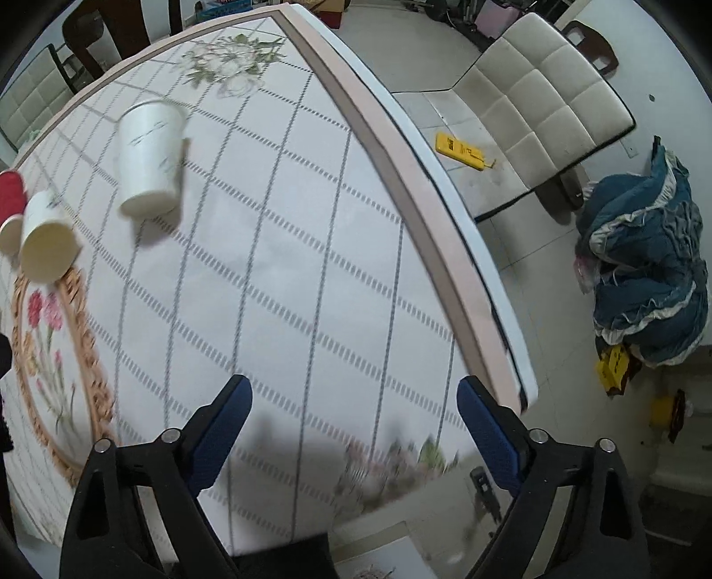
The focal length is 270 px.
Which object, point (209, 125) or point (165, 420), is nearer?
point (165, 420)

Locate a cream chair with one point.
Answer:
(539, 93)

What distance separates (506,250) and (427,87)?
1.020 m

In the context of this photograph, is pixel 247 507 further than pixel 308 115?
No

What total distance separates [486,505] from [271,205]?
146.2cm

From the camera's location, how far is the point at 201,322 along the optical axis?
18.7 cm

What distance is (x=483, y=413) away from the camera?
0.265 ft

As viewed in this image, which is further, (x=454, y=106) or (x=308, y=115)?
(x=454, y=106)

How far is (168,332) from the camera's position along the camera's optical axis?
0.181 metres

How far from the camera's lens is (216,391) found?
0.183 metres

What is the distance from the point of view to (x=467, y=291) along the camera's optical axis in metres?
0.226

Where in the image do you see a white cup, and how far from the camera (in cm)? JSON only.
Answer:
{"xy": [148, 158], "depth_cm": 14.1}

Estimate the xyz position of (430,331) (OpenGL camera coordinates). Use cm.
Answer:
(6.2, -2.4, -21.7)

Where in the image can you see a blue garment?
[649,271]

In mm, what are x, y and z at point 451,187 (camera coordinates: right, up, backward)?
(94, 110, -235)

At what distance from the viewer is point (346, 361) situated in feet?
0.665

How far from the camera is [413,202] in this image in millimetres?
227

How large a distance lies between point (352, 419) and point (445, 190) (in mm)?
218

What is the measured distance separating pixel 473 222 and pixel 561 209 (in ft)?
5.115

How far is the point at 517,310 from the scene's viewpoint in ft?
3.489
